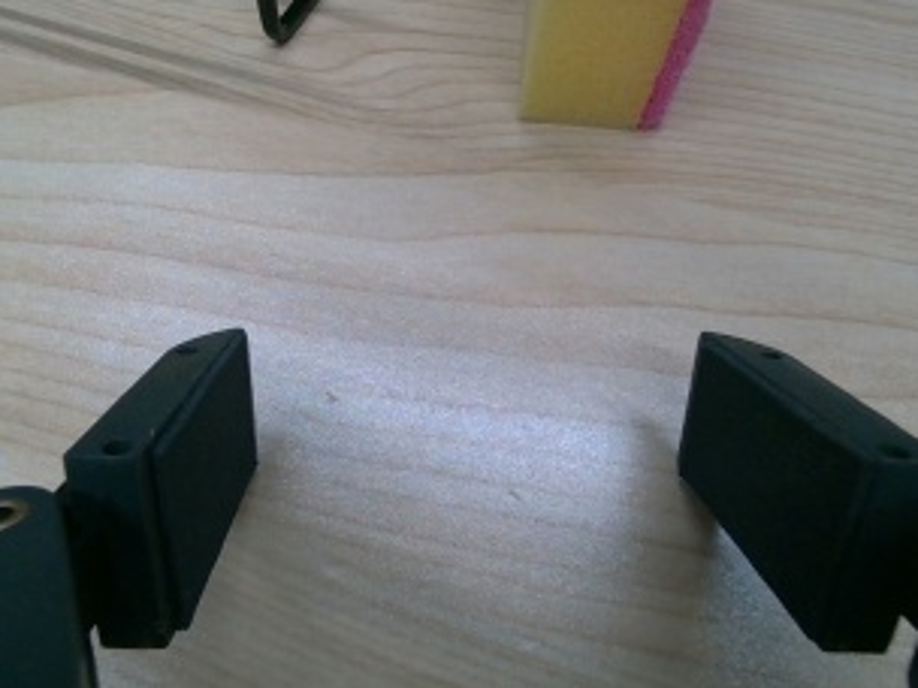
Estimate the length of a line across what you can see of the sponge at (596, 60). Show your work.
Real span ≈ 3.0 cm
Endpoints: (526, 60), (686, 60)
Apparent span = 686 - 526 = 160 px
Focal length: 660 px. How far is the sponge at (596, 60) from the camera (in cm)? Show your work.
Depth = focal length · real span / apparent span = 660 · 3.0 / 160 = 12.4 cm
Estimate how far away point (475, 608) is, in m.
0.097
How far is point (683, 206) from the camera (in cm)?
13.2
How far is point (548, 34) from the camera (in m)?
0.123
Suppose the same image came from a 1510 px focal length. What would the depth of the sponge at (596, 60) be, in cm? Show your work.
Depth = focal length · real span / apparent span = 1510 · 3.0 / 160 = 28.3 cm
